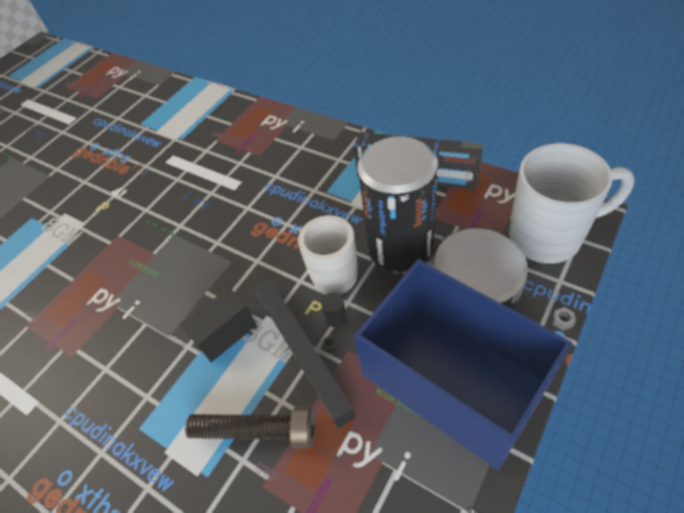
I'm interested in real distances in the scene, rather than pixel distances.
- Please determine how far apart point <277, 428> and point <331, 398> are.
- 0.05 m
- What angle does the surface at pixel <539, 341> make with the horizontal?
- 90°
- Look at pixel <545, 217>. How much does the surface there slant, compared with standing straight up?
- 1°
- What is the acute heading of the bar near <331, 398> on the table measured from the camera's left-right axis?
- 59°
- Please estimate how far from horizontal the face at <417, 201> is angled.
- 90°
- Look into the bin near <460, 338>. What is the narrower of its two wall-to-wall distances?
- 0.08 m
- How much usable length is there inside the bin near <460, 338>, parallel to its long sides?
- 0.12 m
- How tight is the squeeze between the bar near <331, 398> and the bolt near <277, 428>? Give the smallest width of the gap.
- 0.01 m
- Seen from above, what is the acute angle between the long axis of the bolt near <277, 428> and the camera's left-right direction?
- 3°
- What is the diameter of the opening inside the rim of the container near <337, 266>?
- 0.04 m
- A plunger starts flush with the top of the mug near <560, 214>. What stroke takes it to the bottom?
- 0.08 m
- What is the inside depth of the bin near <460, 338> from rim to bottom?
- 0.07 m
